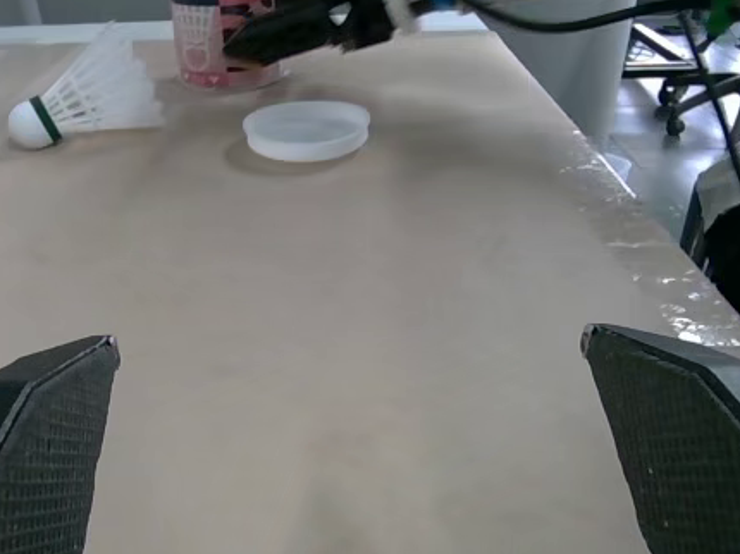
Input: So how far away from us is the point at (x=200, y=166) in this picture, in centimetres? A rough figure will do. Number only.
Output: 36
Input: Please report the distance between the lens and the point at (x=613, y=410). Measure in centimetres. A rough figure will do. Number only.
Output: 10
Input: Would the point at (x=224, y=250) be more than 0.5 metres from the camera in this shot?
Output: No
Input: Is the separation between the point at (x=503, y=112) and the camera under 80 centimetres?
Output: Yes
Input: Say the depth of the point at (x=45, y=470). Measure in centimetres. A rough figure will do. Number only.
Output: 7
